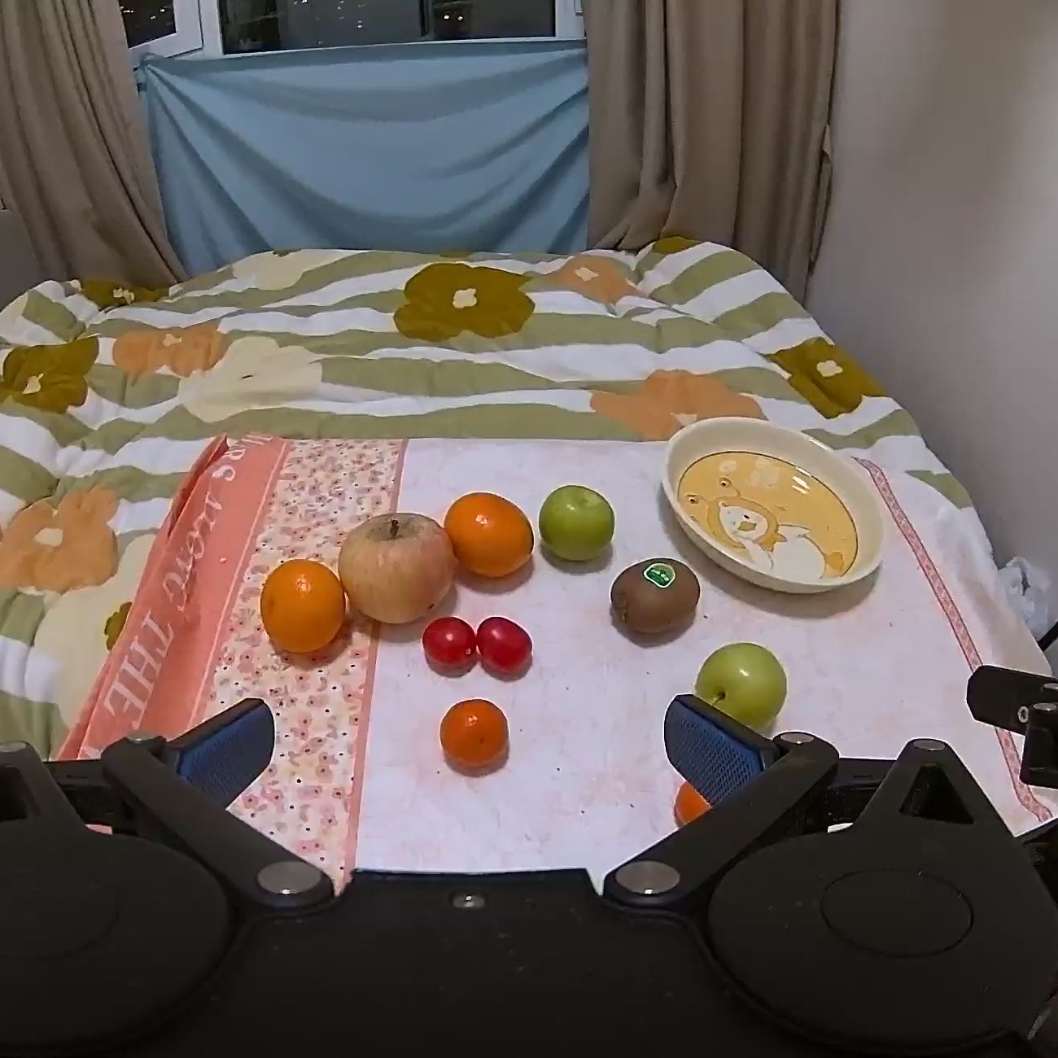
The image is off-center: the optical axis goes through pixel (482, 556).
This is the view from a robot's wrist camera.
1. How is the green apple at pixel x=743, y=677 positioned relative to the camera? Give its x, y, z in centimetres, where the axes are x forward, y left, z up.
[31.3, -15.4, -6.3]
